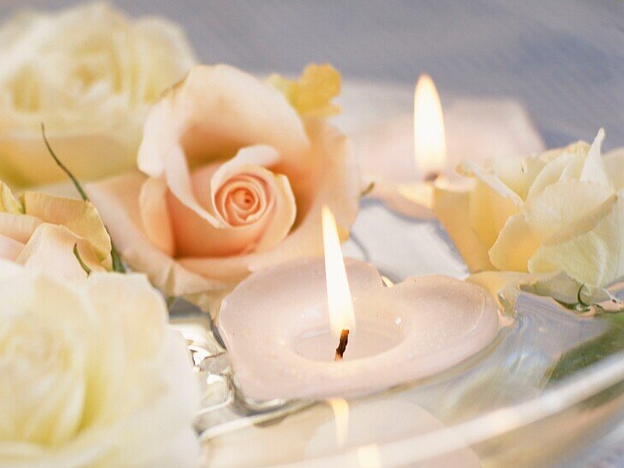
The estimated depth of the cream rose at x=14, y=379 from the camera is 361 mm.
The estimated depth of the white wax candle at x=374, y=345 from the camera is 419 mm.
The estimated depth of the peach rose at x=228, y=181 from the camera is 444 mm.
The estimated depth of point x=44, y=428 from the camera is 363 mm.
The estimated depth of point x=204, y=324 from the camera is 454 mm.
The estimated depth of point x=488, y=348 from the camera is 420 mm.
